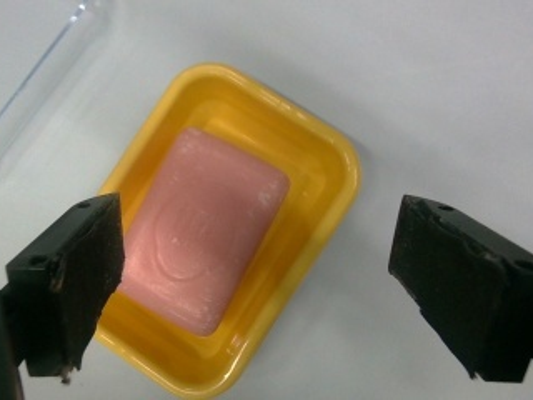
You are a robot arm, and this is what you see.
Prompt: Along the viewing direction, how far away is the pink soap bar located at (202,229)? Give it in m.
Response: 0.15 meters

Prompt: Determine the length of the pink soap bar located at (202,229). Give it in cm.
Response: 8 centimeters

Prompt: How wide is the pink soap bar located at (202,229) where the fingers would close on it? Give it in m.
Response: 0.05 meters

